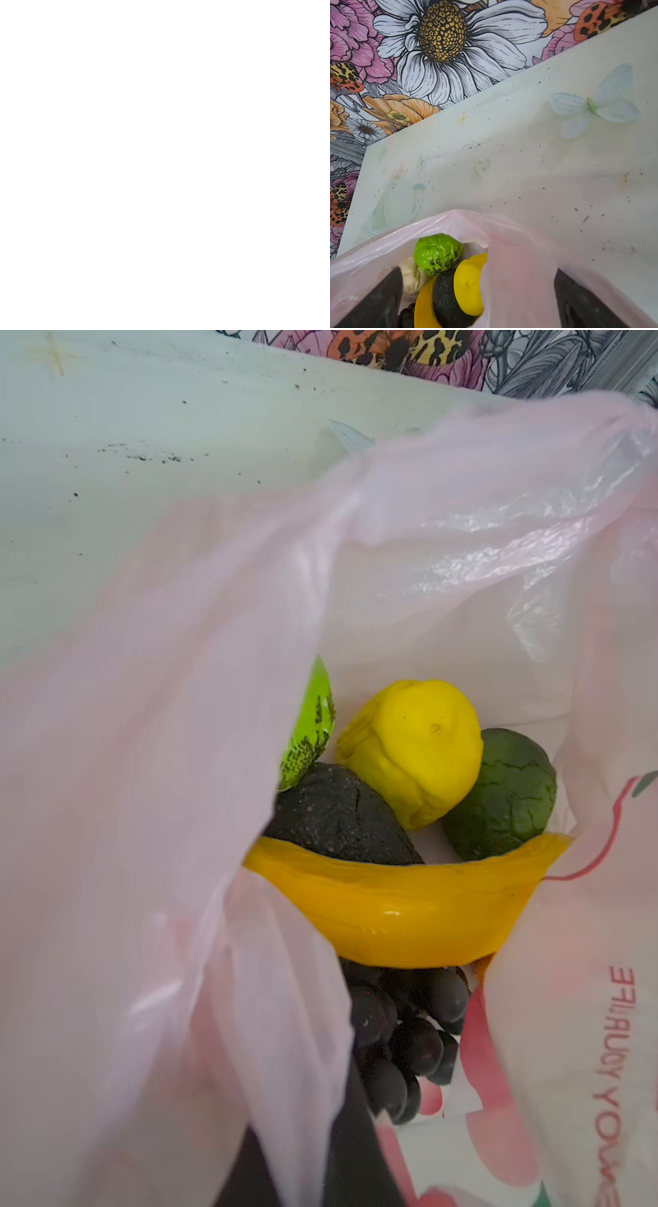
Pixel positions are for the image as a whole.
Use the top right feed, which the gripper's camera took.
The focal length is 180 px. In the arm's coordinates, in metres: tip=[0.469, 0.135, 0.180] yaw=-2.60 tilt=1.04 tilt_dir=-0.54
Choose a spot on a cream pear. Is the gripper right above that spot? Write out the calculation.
Cream pear: pixel (409, 275)
Spot straight below the gripper: (567, 265)
Offset right in the picture ≈ -0.210 m
Offset up in the picture ≈ -0.014 m
Picture right, in the arm's axes = (cos(yaw), sin(yaw)) = (cos(-2.60), sin(-2.60)) = (-0.857, -0.516)
Picture up, in the arm's axes = (-sin(yaw), cos(yaw)) = (0.516, -0.857)
Move = offset right × picture right + offset up × picture up = -0.210 × (-0.857, -0.516) + (-0.014) × (0.516, -0.857) = (0.173, 0.120) m
Target = tip + move = (0.469, 0.135) + (0.173, 0.120) = (0.642, 0.255) m
Length of the move = √(0.173² + 0.120²) = 0.211 m
Lined up (within 0.02 m)? 0.211 ≥ 0.02, so no
